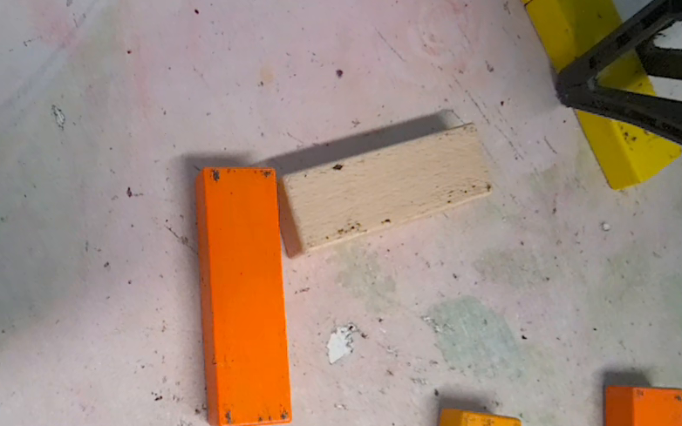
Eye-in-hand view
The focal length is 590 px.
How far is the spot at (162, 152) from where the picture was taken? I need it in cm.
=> 21.7
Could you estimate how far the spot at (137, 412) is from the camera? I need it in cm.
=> 19.5
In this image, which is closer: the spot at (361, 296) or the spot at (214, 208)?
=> spot at (214, 208)
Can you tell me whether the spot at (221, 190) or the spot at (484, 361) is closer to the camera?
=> spot at (221, 190)
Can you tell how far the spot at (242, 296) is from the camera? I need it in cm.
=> 20.7
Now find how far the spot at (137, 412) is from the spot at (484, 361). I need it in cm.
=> 14.8
